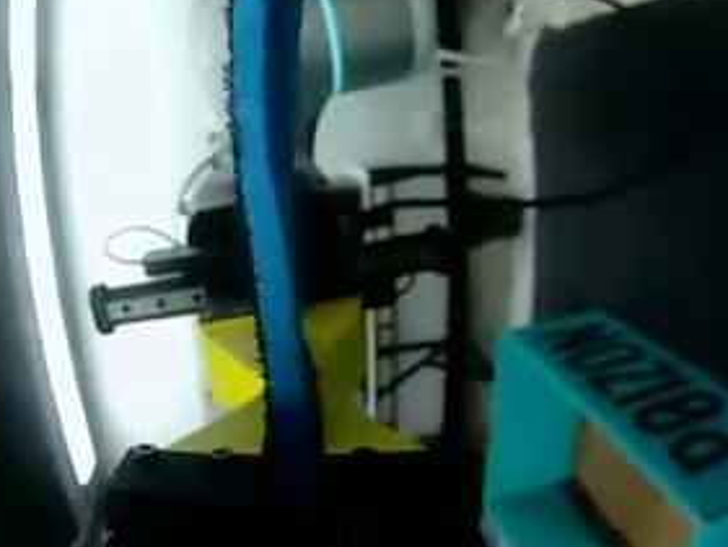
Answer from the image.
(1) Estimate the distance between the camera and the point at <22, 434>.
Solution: 2.82 meters.
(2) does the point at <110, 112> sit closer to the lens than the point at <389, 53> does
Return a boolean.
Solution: False
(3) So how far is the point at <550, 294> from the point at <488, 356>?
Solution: 2.36 meters.
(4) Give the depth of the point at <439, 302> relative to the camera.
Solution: 3.40 meters.
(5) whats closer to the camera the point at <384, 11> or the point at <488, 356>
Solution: The point at <384, 11>.
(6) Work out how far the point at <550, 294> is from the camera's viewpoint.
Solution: 0.84 meters.
